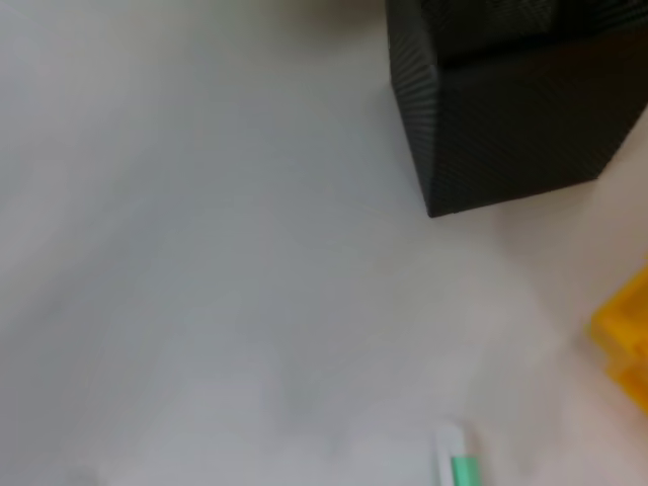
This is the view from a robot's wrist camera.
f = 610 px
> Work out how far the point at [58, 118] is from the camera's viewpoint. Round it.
Along the camera's viewing axis, the point at [58, 118] is 31 centimeters out.
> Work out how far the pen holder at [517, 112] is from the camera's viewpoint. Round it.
Along the camera's viewing axis, the pen holder at [517, 112] is 19 centimeters out.
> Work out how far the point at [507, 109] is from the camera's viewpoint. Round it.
Along the camera's viewing axis, the point at [507, 109] is 19 centimeters out.
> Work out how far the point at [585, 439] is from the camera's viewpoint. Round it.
Along the camera's viewing axis, the point at [585, 439] is 23 centimeters out.
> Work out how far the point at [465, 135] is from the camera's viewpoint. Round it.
Along the camera's viewing axis, the point at [465, 135] is 20 centimeters out.
